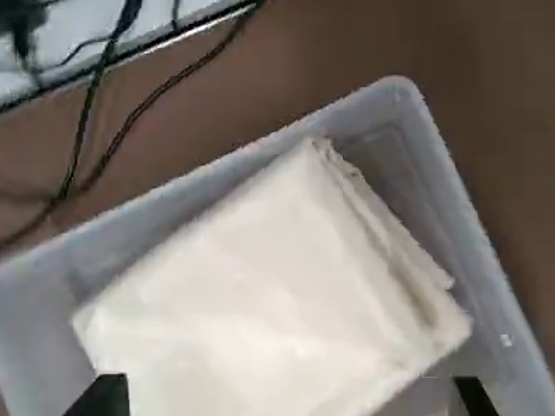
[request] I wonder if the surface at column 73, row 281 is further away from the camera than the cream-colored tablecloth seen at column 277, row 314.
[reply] yes
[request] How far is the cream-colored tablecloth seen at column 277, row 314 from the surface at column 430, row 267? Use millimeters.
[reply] Looks like 114 mm.
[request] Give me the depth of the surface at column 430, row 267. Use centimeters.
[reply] Somewhere near 38.3 cm.
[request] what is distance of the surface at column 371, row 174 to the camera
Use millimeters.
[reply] Depth: 422 mm.
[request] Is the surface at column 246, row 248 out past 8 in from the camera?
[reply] yes
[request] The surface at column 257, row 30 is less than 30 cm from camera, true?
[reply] no
